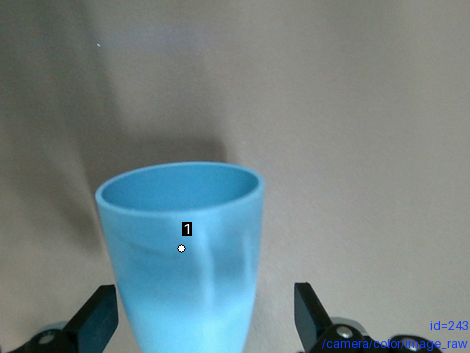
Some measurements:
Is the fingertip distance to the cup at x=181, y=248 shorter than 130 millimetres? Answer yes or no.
Yes
